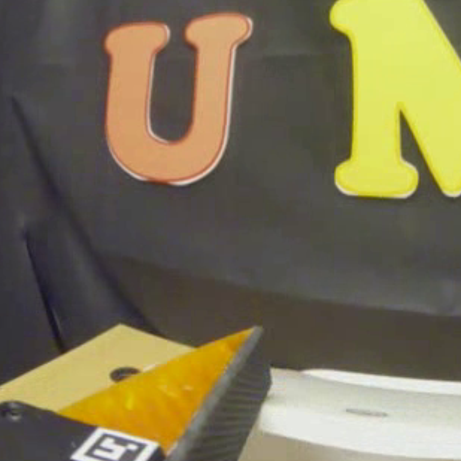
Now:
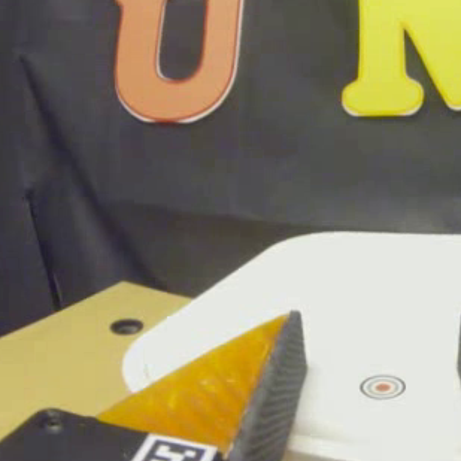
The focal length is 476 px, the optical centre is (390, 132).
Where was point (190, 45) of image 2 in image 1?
[180, 104]
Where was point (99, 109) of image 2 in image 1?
[91, 161]
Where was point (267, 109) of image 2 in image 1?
[260, 178]
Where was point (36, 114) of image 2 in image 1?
[30, 158]
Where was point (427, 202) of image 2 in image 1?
[419, 281]
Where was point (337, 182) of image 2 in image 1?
[330, 257]
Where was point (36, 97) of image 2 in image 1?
[29, 141]
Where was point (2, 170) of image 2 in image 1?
out of view
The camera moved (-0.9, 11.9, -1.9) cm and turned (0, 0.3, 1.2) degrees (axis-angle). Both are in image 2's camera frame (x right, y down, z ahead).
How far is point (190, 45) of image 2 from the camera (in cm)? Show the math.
In image 1: (180, 104)
Lens distortion: too large to triangulate
Depth by eye ≈ 71.2 cm
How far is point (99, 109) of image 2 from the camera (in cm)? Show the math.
In image 1: (91, 161)
Lens distortion: too large to triangulate
Depth by eye ≈ 76.8 cm
